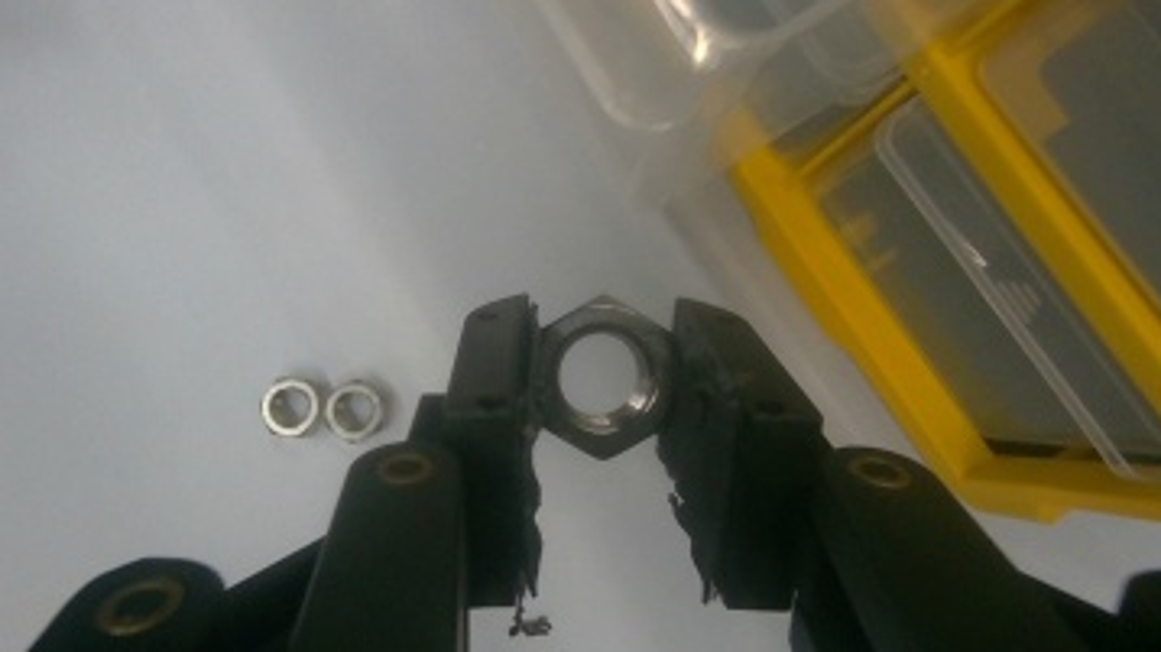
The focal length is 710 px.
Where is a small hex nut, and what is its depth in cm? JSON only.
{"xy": [601, 433], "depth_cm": 9.3}
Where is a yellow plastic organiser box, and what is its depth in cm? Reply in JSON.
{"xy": [925, 280], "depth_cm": 22.6}
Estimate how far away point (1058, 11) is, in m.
0.143
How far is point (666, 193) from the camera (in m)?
0.286
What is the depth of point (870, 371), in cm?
26.2
